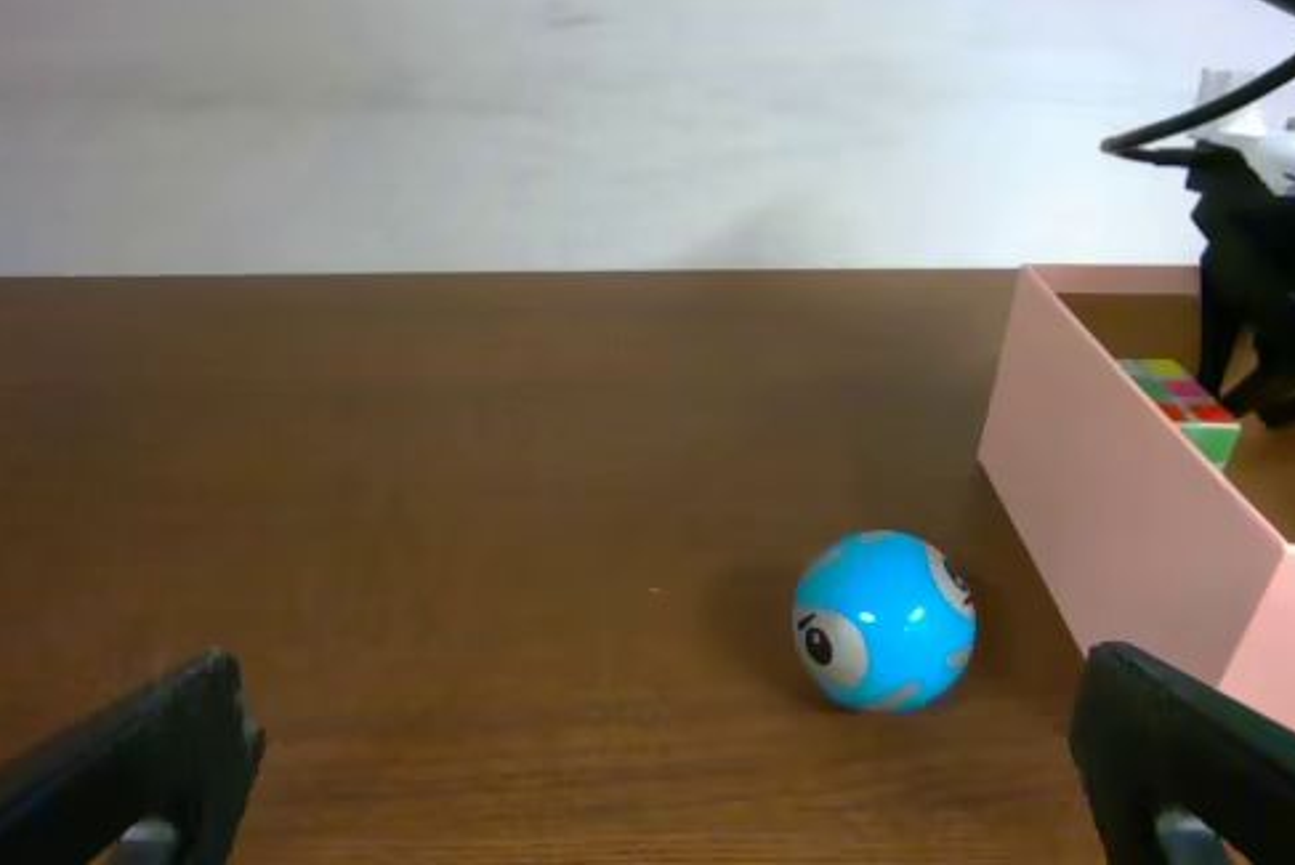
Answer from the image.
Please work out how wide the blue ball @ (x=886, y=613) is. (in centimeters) 5.6
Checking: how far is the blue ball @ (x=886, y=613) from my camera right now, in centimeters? 26.5
